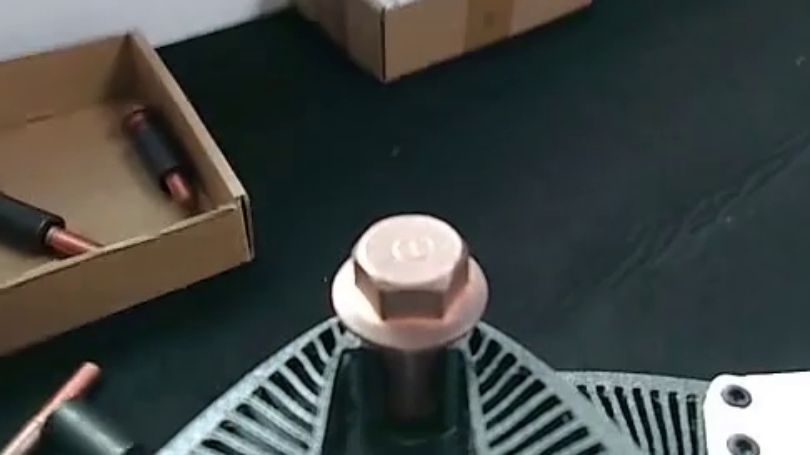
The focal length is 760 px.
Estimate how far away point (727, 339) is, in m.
0.374
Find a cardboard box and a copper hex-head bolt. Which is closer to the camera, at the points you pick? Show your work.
Cardboard box: pixel (34, 120), depth ~ 45.2 cm
Copper hex-head bolt: pixel (410, 287), depth ~ 10.6 cm
Compare the depths: 10.6 < 45.2
Closer to the camera: copper hex-head bolt
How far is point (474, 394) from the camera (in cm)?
10.4
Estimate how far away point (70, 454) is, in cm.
30.1
